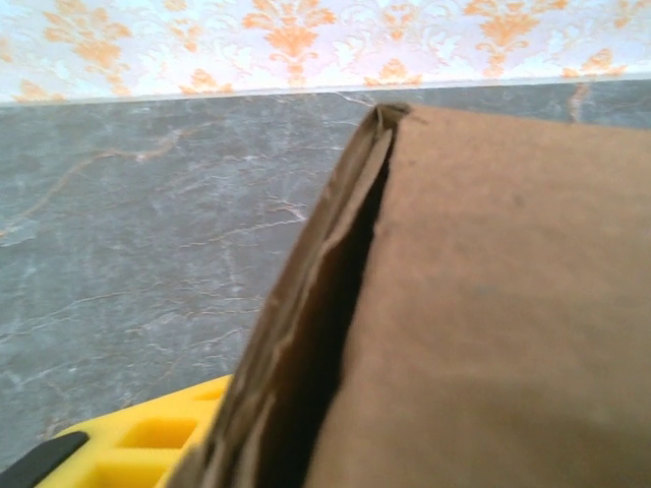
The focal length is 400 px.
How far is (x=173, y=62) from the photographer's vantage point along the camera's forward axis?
0.291m

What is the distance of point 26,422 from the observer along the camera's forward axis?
18.3cm

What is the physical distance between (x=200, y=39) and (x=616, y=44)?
11.08 inches

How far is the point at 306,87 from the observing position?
0.287m

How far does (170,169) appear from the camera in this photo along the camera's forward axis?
253 mm

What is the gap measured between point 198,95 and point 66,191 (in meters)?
0.112

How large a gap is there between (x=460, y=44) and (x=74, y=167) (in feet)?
0.889

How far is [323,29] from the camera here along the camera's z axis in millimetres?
266

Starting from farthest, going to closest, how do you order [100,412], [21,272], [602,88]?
[602,88] → [21,272] → [100,412]

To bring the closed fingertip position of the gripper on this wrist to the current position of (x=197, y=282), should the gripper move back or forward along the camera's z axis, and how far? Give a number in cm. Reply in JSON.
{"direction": "forward", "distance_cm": 11.8}

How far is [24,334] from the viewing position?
0.205 metres

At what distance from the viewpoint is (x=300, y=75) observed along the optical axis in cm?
29.4

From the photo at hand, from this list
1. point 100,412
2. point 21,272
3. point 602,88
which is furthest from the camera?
point 602,88

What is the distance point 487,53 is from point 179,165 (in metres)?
0.222

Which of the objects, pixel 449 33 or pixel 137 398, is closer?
pixel 137 398

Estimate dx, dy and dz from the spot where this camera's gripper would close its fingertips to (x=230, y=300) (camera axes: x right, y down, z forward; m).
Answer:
(-0.047, -0.006, 0.111)

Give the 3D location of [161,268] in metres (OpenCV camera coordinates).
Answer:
(-0.087, 0.013, 0.217)

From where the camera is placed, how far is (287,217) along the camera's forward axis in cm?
22.7

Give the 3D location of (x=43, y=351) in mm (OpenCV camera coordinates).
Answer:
(-140, 54, 200)

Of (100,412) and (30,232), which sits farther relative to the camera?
(30,232)

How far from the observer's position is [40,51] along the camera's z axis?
287 millimetres

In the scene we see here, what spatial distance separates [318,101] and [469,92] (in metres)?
0.101

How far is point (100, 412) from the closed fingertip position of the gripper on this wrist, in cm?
14.3

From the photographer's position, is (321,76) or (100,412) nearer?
(100,412)

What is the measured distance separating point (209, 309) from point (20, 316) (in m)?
0.103

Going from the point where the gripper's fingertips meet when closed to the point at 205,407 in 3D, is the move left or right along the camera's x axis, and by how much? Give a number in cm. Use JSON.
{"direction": "left", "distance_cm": 2.2}

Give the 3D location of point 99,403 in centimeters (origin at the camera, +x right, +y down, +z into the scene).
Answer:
(-10.3, 7.4, 18.5)
